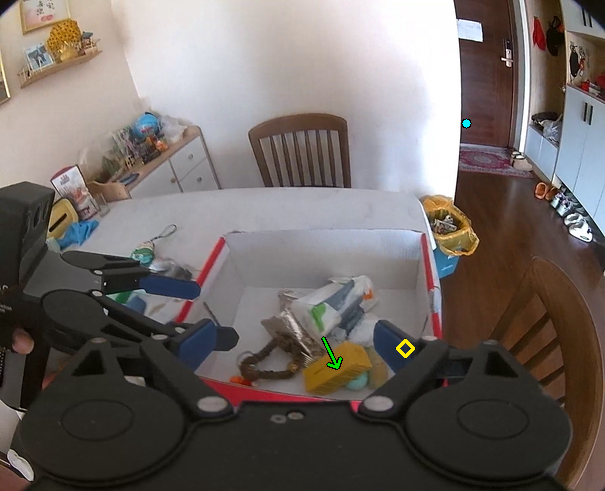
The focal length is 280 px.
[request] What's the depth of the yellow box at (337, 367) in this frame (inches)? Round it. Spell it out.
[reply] eleven inches
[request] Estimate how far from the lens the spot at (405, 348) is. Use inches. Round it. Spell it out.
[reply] four inches
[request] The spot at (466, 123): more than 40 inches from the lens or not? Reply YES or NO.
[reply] YES
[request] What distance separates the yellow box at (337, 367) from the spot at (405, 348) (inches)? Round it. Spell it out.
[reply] seven inches
